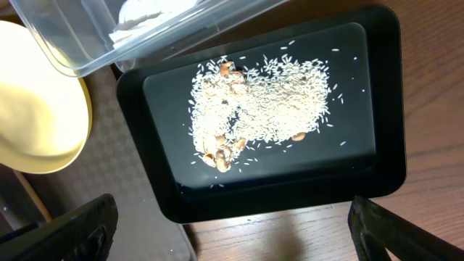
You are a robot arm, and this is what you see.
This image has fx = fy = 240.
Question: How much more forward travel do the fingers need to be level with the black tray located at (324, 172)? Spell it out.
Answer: Seventeen centimetres

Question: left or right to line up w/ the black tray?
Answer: Right

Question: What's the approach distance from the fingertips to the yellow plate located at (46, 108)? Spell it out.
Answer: Twenty-one centimetres

